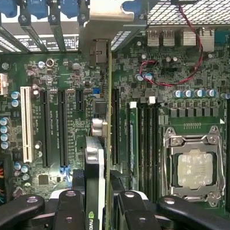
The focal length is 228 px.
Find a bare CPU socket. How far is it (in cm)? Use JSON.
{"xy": [194, 166], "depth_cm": 27.2}
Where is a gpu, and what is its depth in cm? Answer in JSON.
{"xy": [95, 172], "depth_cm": 12.8}
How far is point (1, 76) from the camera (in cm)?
24.2
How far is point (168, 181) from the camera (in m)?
0.275
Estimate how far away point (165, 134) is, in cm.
27.4
